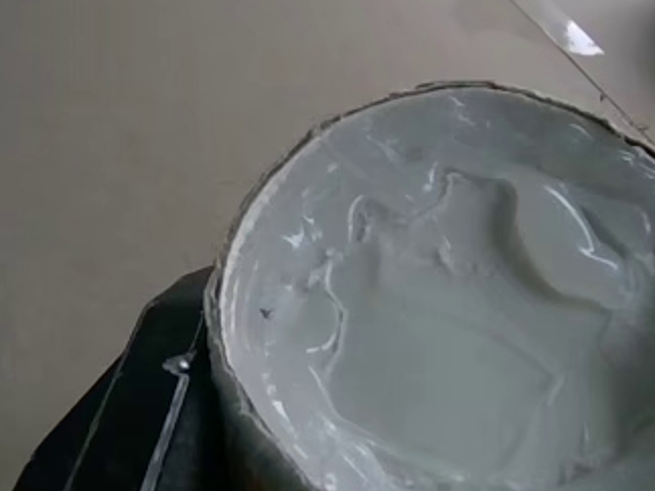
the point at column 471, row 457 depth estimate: 0.068 m
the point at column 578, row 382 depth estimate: 0.071 m
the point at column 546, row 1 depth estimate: 0.434 m
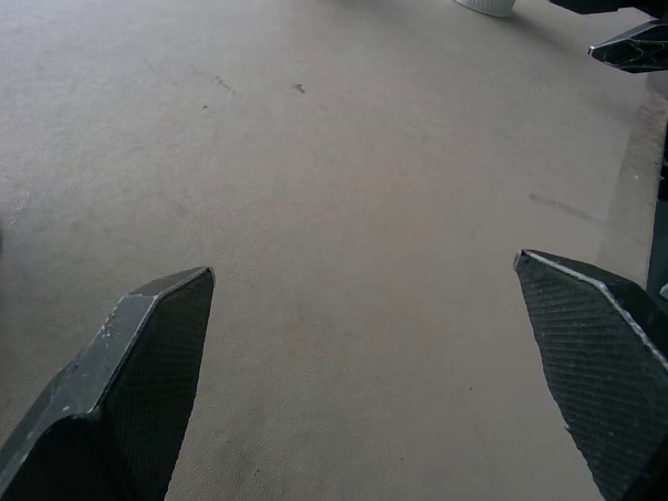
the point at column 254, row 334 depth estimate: 0.122 m
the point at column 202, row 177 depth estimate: 0.158 m
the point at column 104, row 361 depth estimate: 0.061 m
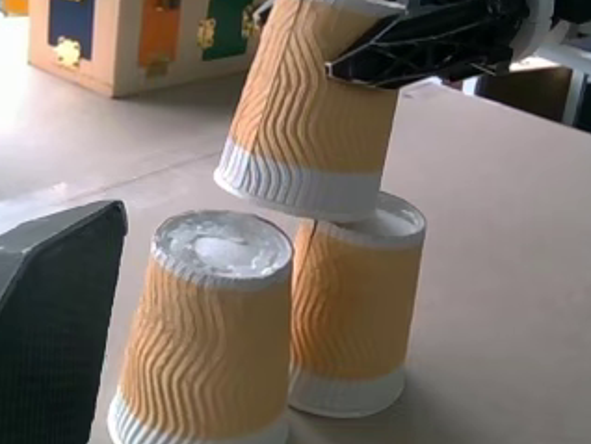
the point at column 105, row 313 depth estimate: 0.094 m
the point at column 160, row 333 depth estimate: 0.265 m
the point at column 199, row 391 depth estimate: 0.268 m
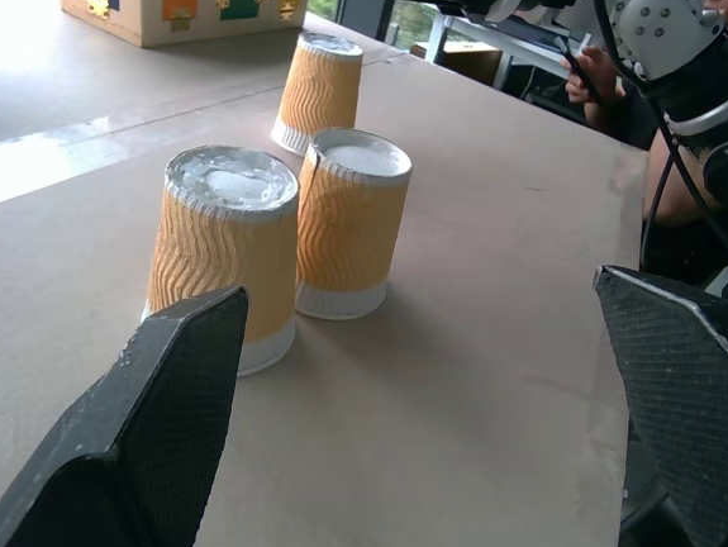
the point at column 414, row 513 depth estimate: 0.197 m
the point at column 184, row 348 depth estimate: 0.072 m
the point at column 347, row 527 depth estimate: 0.186 m
